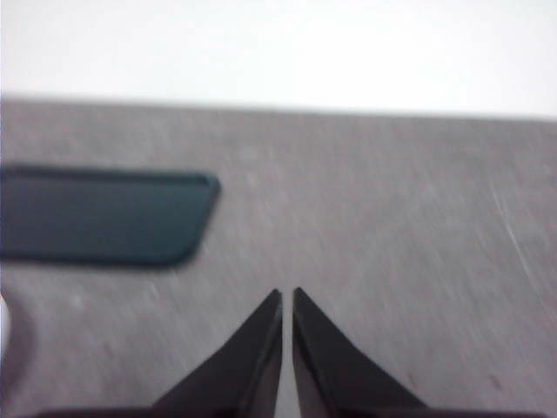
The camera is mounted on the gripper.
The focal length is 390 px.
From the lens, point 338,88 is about 67.0 centimeters away.
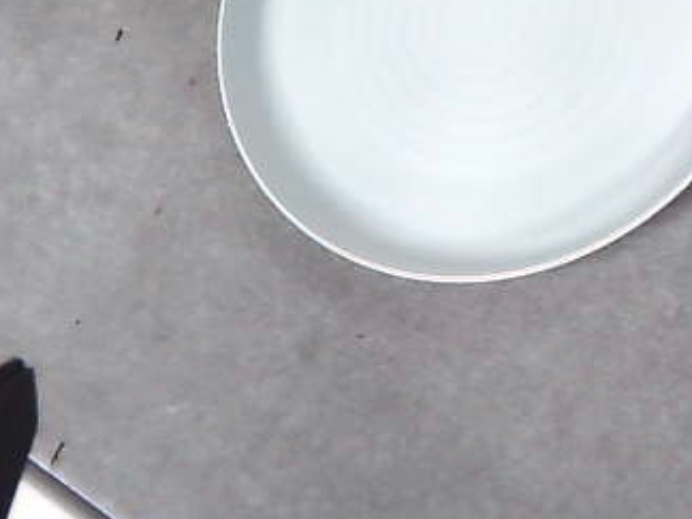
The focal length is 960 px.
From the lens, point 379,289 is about 31.6 centimeters away.
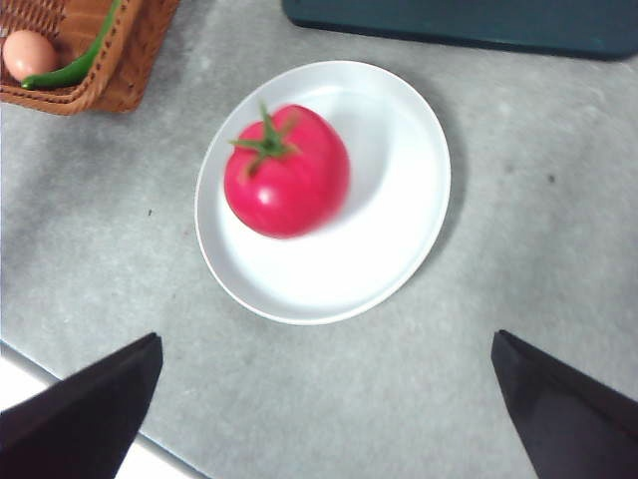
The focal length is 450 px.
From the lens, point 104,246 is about 38.6 centimeters away.
